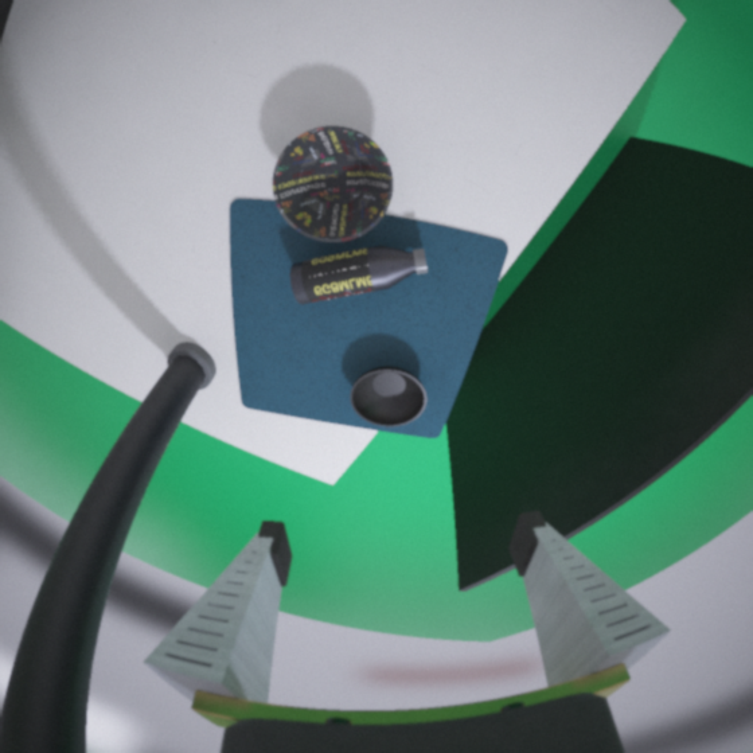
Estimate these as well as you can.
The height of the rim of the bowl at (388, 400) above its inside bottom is 1.4 in.
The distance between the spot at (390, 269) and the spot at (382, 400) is 9.7 in.
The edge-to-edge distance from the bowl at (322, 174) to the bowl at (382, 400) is 7.8 in.
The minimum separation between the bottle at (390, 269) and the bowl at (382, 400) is 4.7 in.
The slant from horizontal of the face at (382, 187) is 62 degrees.
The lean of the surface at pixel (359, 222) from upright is 28 degrees.
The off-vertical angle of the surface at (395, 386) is 89 degrees.
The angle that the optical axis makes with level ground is 51 degrees.
